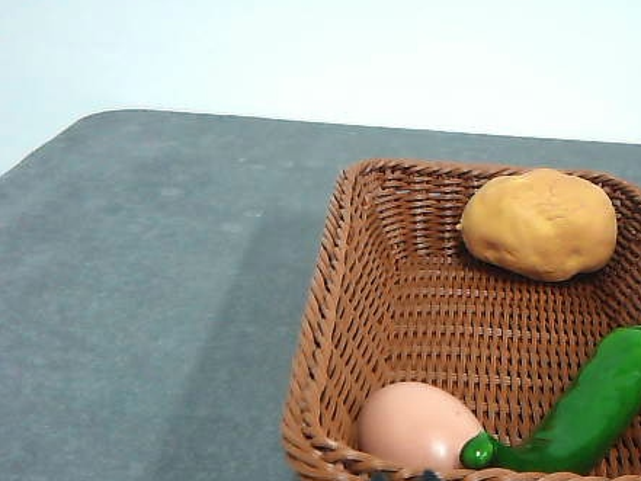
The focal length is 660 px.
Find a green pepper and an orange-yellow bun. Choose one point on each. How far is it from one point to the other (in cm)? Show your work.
Green pepper: pixel (590, 398), depth ≈ 28.1 cm
Orange-yellow bun: pixel (539, 224), depth ≈ 37.8 cm
Offset across the image ≈ 9.0 cm
Depth offset = 37.8 - 28.1 = 9.7 cm
Total distance = sqrt(offset across the image^2 + depth offset^2) = sqrt(9.0^2 + 9.7^2) = 13.2 cm
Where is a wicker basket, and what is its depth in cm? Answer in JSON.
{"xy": [365, 304], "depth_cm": 33.4}
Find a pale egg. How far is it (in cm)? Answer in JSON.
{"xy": [416, 426], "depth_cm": 24.2}
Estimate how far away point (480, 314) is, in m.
0.386
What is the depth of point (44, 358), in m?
0.336
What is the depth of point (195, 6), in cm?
64.8
